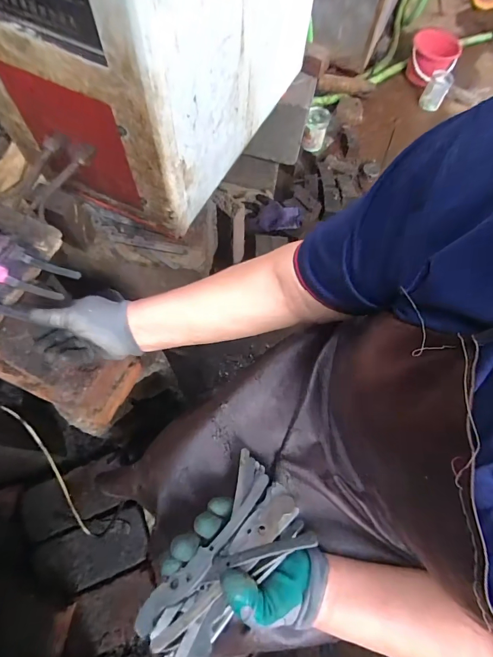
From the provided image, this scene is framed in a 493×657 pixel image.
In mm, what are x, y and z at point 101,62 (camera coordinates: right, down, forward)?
(-168, -308, 418)

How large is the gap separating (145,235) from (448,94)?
149.8cm

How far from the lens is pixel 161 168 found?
0.518m

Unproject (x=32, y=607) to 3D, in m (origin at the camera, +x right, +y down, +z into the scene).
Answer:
(-0.403, 0.524, 0.679)

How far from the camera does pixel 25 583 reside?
689 mm

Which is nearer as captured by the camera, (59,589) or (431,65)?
(59,589)

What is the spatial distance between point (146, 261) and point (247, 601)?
56.4 cm

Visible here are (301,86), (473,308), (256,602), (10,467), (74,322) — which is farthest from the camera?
(301,86)

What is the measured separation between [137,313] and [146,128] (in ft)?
0.796

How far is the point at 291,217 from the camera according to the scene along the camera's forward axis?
1111 millimetres

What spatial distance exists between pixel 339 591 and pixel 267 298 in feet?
1.014

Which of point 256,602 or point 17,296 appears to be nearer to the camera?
point 256,602

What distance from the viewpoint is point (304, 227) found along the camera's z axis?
3.632 ft

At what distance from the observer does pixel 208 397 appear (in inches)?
35.75

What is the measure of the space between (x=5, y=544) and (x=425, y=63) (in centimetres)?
202.7

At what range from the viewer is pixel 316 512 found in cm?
43.3

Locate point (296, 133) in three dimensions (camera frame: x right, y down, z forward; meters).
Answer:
(0.133, -0.515, 0.955)

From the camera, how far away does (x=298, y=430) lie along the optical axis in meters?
0.447

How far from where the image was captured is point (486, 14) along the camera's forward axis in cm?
185.7

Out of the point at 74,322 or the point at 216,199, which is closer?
the point at 74,322

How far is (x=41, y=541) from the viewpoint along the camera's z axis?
2.478 feet

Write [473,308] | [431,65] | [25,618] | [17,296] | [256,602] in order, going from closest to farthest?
1. [473,308]
2. [256,602]
3. [17,296]
4. [25,618]
5. [431,65]

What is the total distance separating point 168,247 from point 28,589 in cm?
70.3
